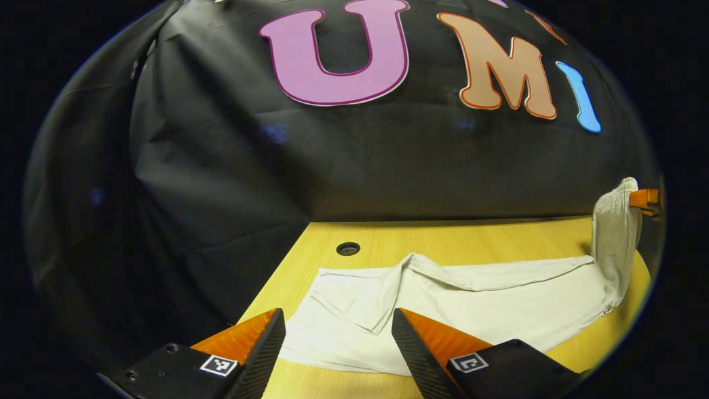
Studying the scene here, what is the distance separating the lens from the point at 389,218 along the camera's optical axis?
55.1 cm

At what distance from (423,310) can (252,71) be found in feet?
1.967

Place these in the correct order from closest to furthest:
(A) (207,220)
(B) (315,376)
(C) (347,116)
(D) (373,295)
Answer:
(B) (315,376) → (D) (373,295) → (C) (347,116) → (A) (207,220)

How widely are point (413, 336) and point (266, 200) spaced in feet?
1.651

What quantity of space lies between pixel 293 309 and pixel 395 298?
0.536ft

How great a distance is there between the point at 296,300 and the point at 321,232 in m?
0.271

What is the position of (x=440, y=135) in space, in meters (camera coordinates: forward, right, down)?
(0.409, 0.179, -0.153)

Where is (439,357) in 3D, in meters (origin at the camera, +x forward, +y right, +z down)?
(0.069, 0.042, 0.081)

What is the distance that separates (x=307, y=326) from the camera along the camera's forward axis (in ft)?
0.837

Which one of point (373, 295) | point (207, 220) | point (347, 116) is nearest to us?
point (373, 295)

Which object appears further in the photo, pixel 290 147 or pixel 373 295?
pixel 290 147

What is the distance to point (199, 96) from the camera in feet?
1.202

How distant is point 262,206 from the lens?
52.4 centimetres

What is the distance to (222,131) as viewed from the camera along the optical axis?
417mm

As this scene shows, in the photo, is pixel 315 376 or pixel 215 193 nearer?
pixel 315 376

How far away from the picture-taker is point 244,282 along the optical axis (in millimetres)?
536

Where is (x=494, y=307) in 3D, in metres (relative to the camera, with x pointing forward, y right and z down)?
(0.238, 0.218, 0.176)

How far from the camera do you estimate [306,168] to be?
1.586 ft

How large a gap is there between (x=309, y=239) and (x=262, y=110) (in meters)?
0.372

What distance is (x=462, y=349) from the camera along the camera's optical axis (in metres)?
0.072

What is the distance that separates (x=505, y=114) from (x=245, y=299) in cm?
89.2

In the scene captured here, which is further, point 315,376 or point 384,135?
point 384,135

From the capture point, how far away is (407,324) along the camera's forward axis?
109mm
